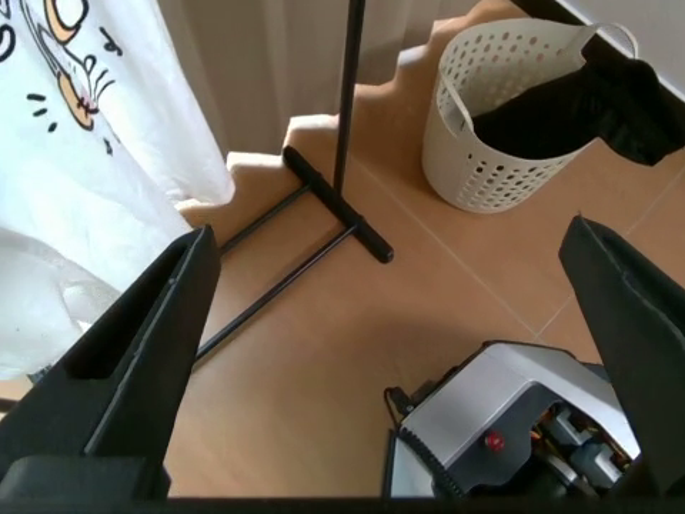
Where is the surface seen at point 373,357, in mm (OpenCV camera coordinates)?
(71, 230, 1056)

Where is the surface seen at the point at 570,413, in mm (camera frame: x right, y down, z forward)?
(429, 294, 849)

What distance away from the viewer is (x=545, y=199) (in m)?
1.25

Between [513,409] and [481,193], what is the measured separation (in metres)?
0.51

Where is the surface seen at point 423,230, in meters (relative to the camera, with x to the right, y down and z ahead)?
(0.208, -0.068, 1.186)

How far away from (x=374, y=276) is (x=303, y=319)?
7.95 inches

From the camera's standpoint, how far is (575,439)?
2.827 ft

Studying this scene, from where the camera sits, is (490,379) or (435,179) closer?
(490,379)

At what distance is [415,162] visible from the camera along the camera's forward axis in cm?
126.6

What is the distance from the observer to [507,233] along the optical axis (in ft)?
3.93

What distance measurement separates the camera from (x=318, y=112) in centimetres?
124.1

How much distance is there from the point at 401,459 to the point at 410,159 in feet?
2.60

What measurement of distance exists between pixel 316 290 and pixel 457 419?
461 millimetres

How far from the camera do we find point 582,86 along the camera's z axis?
94.3 centimetres

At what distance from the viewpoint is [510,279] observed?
115.0 centimetres

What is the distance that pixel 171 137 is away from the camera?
22.23 inches

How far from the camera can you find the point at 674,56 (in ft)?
4.27

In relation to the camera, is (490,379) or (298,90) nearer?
(490,379)

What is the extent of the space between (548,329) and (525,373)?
0.34 m

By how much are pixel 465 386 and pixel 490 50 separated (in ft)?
2.62
